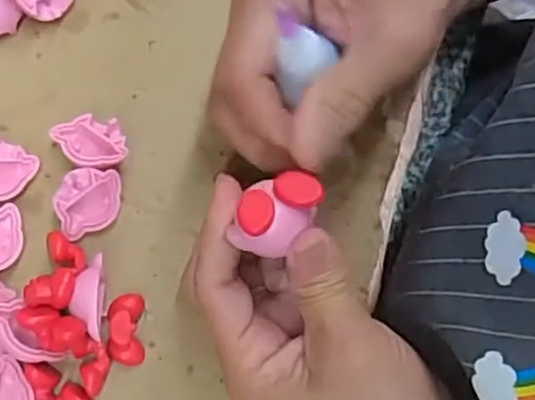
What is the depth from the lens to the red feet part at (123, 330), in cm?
29.1
